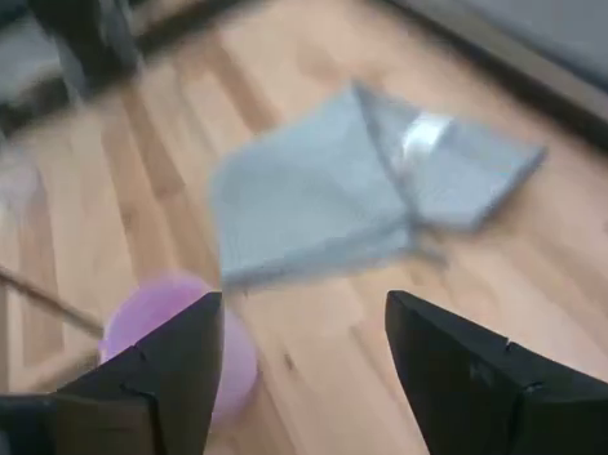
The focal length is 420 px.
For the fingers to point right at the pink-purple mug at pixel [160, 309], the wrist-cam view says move down.
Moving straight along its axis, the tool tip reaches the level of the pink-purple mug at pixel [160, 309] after 155 millimeters.
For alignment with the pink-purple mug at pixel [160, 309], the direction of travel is left.
